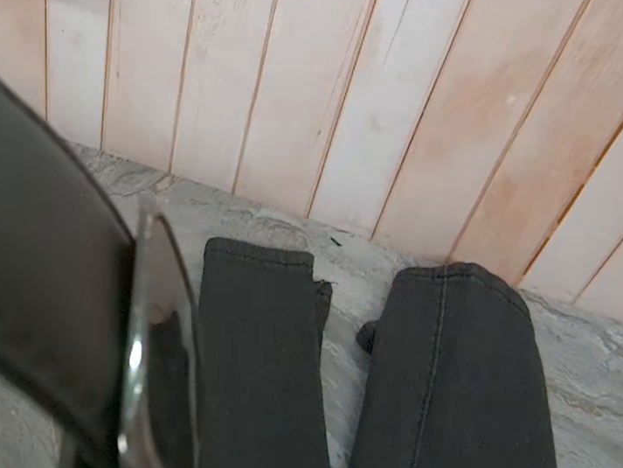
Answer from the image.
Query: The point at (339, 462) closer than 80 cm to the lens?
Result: Yes.
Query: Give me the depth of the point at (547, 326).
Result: It's 57.7 cm away.
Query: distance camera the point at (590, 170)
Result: I'd say 52.6 cm.
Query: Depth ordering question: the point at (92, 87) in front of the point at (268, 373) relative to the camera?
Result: No.
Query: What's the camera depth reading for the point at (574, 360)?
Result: Looks like 56.0 cm.
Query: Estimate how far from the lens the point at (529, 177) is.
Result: 53.7 cm from the camera.
